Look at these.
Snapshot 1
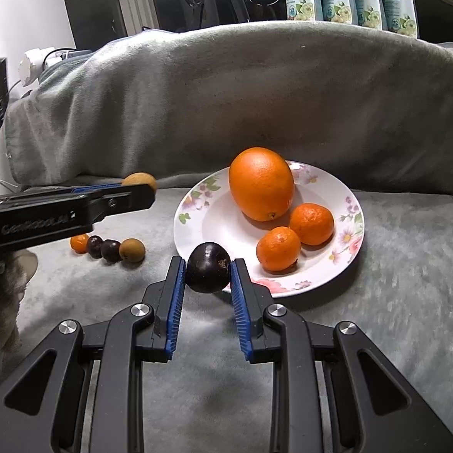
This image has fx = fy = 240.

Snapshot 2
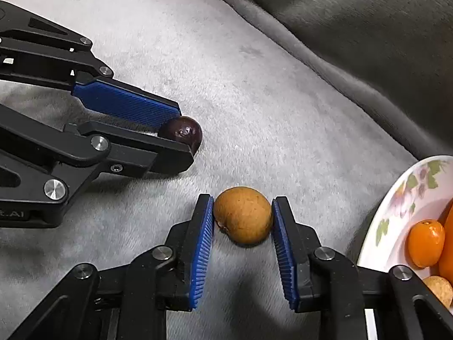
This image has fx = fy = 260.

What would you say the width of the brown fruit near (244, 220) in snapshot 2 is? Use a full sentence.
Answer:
The span of the brown fruit near (244, 220) in snapshot 2 from edge to edge is 2.8 cm.
